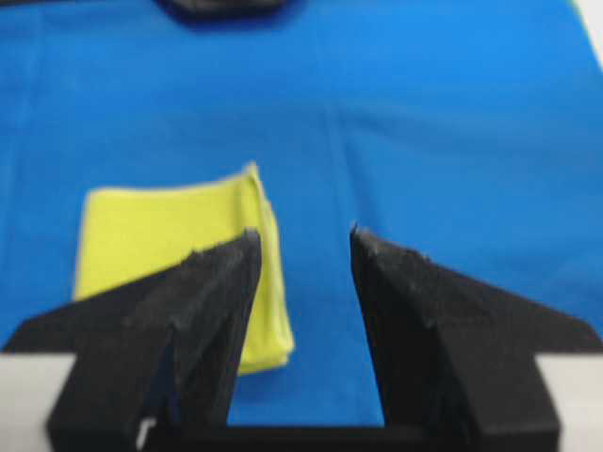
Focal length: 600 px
Measured from the camera, the spot at pixel 301,48 is fifty-five centimetres away.
The depth of the spot at pixel 247,176 is forty-six centimetres.
The vector from the spot at pixel 361,207 to the spot at pixel 355,96 has a length of twelve centimetres.
